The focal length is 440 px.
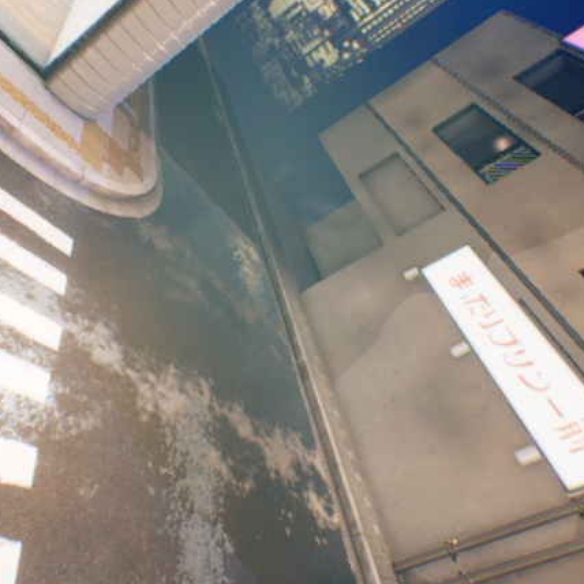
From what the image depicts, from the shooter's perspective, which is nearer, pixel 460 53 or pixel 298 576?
pixel 298 576

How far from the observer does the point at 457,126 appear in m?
16.5

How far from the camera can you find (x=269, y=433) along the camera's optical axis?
8.36 m

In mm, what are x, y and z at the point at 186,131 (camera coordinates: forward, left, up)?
(14008, 3606, 5432)

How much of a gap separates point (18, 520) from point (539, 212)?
13.5 metres

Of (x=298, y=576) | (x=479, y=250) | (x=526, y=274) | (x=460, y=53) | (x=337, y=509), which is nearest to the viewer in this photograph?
(x=298, y=576)

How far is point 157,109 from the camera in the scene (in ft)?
40.5

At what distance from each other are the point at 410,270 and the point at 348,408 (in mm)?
4318

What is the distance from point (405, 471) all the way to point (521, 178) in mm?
8925

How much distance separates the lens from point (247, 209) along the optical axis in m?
16.0

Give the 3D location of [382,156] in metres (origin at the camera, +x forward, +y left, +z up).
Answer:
(16.80, -3.36, 5.24)

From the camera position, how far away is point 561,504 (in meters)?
9.25

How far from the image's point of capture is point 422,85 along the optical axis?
17720 mm

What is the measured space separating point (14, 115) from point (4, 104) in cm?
18

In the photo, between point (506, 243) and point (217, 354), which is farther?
point (506, 243)

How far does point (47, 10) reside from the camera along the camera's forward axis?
8320 millimetres

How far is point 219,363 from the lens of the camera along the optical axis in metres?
7.91

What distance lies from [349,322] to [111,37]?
1007cm

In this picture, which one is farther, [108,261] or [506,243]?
[506,243]

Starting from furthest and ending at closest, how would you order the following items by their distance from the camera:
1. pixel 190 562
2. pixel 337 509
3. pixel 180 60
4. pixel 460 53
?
pixel 180 60
pixel 460 53
pixel 337 509
pixel 190 562

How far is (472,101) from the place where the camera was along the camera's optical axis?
15.9 meters

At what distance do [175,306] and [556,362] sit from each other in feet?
27.7

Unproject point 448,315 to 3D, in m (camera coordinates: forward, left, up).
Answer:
(12.30, -4.06, -0.57)
